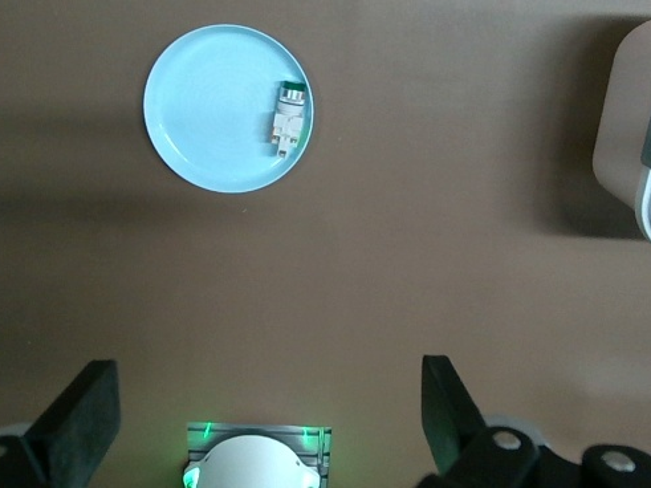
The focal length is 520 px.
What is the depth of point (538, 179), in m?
0.601
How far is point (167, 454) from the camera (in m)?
0.713
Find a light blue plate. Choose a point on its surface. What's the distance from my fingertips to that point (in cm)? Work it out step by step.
Where the fingertips would meet: pixel (273, 369), depth ~ 16.4 cm
Light blue plate: pixel (214, 84), depth ~ 56.7 cm
Ahead = object depth - fingertip depth = 56.7 - 16.4 = 40.3 cm
Right of the fingertips ~ -9.0 cm
Down from the fingertips ~ -16.3 cm
Distance = sqrt(ahead**2 + right**2 + down**2) = sqrt(40.3**2 + (-9.0)**2 + (-16.3)**2) = 44.4 cm
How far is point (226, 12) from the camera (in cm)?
54.8
